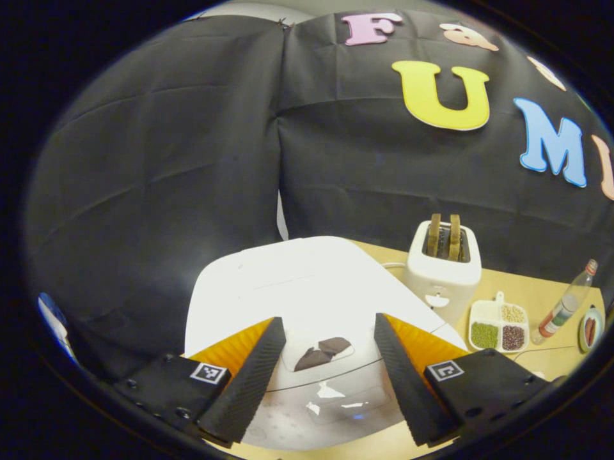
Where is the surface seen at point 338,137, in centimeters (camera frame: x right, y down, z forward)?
(9.5, -34.7, 60.1)

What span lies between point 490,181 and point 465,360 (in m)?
0.564

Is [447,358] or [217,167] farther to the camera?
[217,167]

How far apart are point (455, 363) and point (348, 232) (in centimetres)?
67.0

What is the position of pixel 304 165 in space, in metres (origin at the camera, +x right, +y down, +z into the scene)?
(-0.012, -0.266, 0.711)

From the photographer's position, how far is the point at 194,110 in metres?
0.439

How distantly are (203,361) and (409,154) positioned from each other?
63.8 centimetres

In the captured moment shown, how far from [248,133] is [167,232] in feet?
1.431

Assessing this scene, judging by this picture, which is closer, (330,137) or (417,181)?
(417,181)

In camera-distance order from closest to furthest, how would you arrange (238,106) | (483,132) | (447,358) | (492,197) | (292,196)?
(447,358) < (483,132) < (492,197) < (238,106) < (292,196)

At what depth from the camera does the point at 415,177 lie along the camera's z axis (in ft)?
1.682

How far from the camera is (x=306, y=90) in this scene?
57.1 cm

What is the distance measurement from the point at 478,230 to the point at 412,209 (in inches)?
8.76

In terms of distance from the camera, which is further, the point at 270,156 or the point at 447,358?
the point at 270,156

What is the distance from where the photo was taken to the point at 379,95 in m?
0.456

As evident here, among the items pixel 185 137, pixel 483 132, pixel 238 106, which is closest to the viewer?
pixel 483 132

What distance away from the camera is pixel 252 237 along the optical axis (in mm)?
726

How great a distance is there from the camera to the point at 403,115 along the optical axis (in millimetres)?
451

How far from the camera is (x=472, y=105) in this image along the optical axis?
0.997 feet

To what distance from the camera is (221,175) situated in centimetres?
58.2

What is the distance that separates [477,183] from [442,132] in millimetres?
188

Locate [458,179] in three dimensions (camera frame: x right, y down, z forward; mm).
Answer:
(412, -162, 435)

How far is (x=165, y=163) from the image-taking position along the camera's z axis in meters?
0.439
